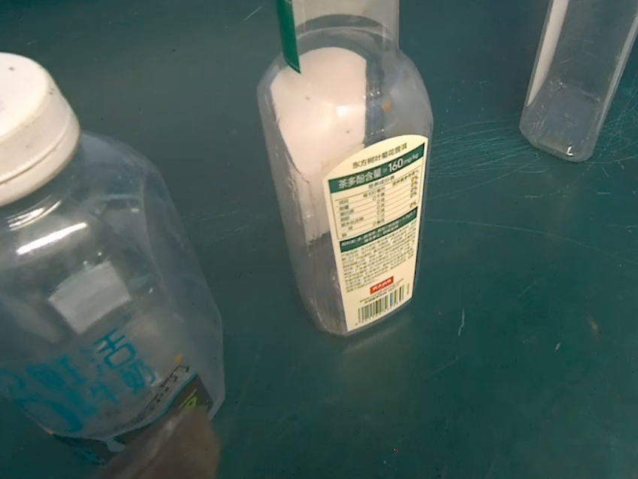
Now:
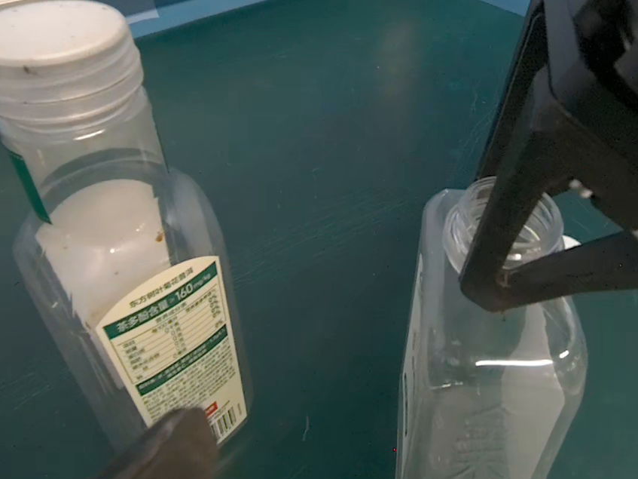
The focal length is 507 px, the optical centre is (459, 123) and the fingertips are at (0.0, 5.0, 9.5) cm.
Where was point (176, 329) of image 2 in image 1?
[381, 199]
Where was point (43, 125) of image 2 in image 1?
out of view
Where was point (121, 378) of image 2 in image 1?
[330, 231]
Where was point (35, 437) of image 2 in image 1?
[237, 265]
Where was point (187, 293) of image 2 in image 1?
[397, 167]
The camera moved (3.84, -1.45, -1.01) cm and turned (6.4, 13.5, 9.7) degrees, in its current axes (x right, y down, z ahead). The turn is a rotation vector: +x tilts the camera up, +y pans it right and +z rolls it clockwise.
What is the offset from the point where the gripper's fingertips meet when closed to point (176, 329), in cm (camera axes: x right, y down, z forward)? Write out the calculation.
Same point in image 1: (381, 199)
Lens distortion: small
Without the rotation = (381, 199) rotated by (-6.4, -13.5, -9.7) degrees = (269, 289)
Disparity in x = 269 - 176 = 93 px
Pixels from centre = 269 - 459 = -190 px
Depth = (focal length × move right - pixels from centre × move ahead) / disparity = (507 × 3.84 - (-190) × (-1.01)) / 93 = (1946.88 - 191.9) / 93 = 1754.98 / 93 = 18.9 cm
Right of the camera ≈ -10.5 cm
Down from the camera ≈ 7.1 cm
Offset = (right, down, depth) - fingertips = (-10.5, 7.1, 18.9) - (0.0, 5.0, 9.5) = (-10.5, 2.1, 9.4) cm
If I closed now, would that point be between the fingertips? no
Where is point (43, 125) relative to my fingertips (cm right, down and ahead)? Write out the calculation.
Same point in image 1: out of view, so can't triangulate
Estimated depth ≈ 14.1 cm
Right of the camera = (x - centre x) × depth / focal length = (43 - 459) × 14.1 / 507 = -11.6 cm
Down from the camera = (y - centre y) × depth / focal length = (125 - 123) × 14.1 / 507 = 0.1 cm
Offset = (right, down, depth) - fingertips = (-11.6, 0.1, 14.1) - (0.0, 5.0, 9.5) = (-11.6, -4.9, 4.6) cm
If I closed now, would that point be between the fingertips? no
